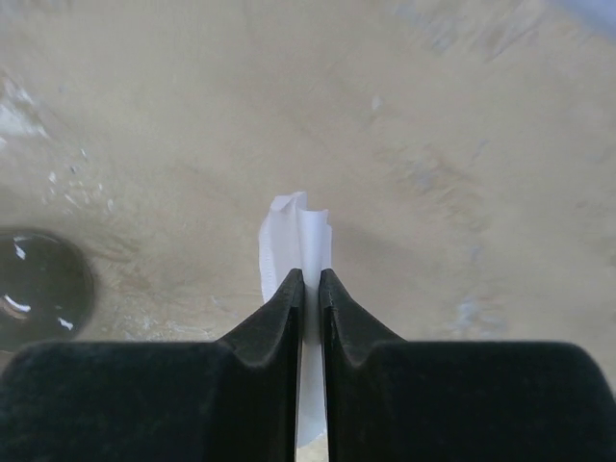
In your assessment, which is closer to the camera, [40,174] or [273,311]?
[273,311]

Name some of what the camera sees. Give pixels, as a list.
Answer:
- filter [294,226]

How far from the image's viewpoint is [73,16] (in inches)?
9.88

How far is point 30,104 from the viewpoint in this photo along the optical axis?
0.812 ft

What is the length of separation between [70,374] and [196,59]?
10.79 inches

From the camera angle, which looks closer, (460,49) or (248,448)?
(248,448)

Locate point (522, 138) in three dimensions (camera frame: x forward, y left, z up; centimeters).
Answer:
(30.0, -16.6, 7.8)

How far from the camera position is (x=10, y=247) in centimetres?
24.6

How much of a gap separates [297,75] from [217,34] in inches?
2.49

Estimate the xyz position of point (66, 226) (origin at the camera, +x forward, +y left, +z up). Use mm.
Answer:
(251, 166, 6)

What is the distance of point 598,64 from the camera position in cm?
31.0

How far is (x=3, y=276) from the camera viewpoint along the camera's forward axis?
24.6 cm

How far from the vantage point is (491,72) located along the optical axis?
296mm

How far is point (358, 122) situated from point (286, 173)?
0.066 metres

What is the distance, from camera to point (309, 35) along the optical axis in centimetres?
27.4

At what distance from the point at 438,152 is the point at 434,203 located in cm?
3.9

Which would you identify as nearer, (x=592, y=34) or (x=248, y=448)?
(x=248, y=448)

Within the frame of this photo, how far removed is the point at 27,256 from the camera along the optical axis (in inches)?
9.75
